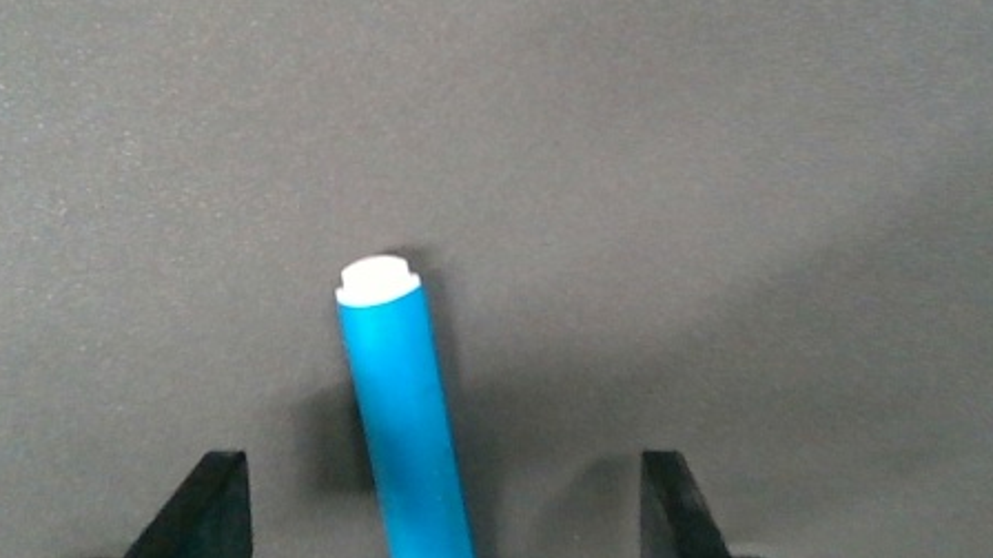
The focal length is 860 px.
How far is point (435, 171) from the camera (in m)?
0.158
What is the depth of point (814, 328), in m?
0.161
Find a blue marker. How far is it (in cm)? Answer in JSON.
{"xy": [420, 499], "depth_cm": 15.5}
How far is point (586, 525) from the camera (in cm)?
16.8
